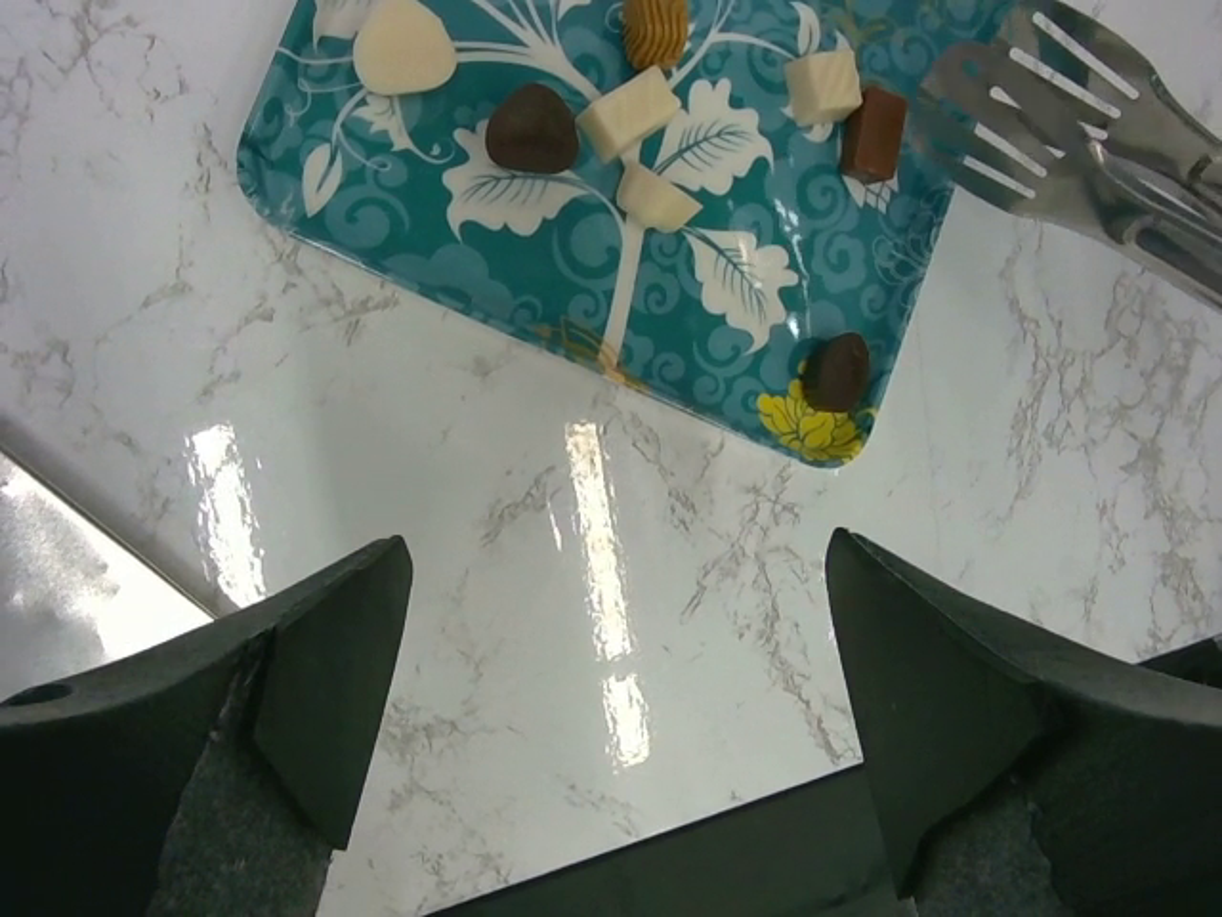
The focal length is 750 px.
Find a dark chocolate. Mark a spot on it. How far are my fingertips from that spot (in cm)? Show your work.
Where the fingertips would meet: at (613, 554), depth ~ 14.9 cm
Dark chocolate: at (531, 132), depth ~ 26.1 cm
Ahead = object depth - fingertip depth = 26.1 - 14.9 = 11.2 cm
Right of the fingertips ~ -3.0 cm
Down from the fingertips ~ -13.4 cm
Total distance = sqrt(ahead**2 + right**2 + down**2) = sqrt(11.2**2 + (-3.0)**2 + (-13.4)**2) = 17.7 cm
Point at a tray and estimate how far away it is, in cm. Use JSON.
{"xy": [707, 316], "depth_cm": 31.1}
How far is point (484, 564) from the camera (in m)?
0.289
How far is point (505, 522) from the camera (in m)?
0.292
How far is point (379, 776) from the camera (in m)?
0.280
